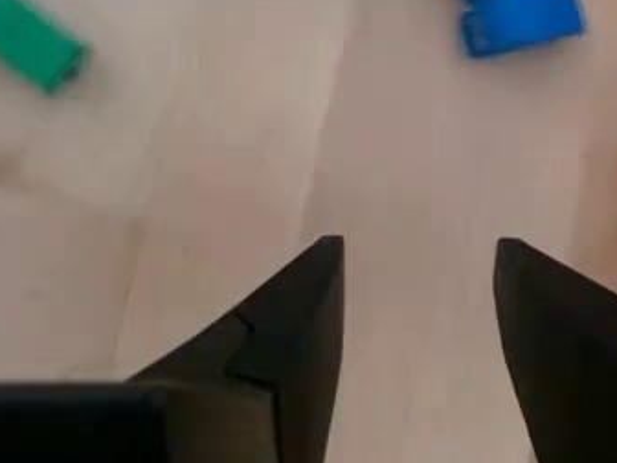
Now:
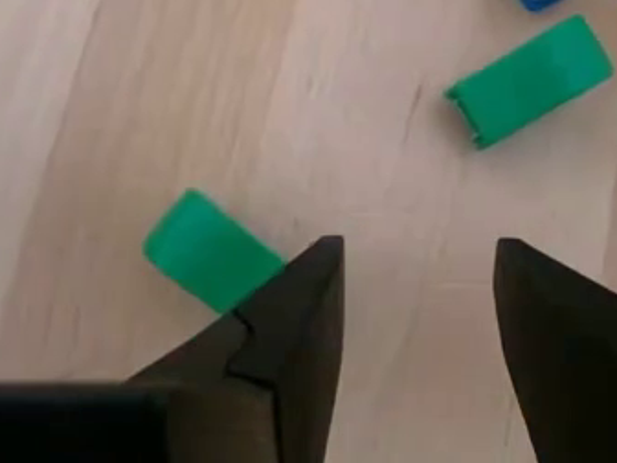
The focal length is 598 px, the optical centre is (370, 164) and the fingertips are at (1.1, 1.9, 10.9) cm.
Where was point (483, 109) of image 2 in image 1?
out of view
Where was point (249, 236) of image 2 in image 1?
[36, 14]
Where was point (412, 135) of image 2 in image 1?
out of view
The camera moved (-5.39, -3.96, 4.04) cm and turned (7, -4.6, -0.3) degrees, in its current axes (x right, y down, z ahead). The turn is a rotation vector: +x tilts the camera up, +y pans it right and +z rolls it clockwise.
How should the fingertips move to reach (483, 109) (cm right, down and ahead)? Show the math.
In image 1: out of view, so can't triangulate
Depth ≈ 14.1 cm
Right of the camera = (x − centre x) × depth / focal length = (483 − 370) × 14.1 / 598 = 2.7 cm
Down from the camera = (y − centre y) × depth / focal length = (109 − 164) × 14.1 / 598 = -1.3 cm
Offset = (right, down, depth) − fingertips = (2.7, -1.3, 14.1) − (1.1, 1.9, 10.9) = (1.6, -3.2, 3.2) cm
Would closing now pinch that exact spot? no
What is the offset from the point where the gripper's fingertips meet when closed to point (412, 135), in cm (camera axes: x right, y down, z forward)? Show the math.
In image 1: out of view, so can't triangulate
Depth ≈ 15.2 cm
Right of the camera = (x − centre x) × depth / focal length = (412 − 370) × 15.2 / 598 = 1.1 cm
Down from the camera = (y − centre y) × depth / focal length = (135 − 164) × 15.2 / 598 = -0.7 cm
Offset = (right, down, depth) − fingertips = (1.1, -0.7, 15.2) − (1.1, 1.9, 10.9) = (0.0, -2.6, 4.3) cm
Would closing now pinch that exact spot? no
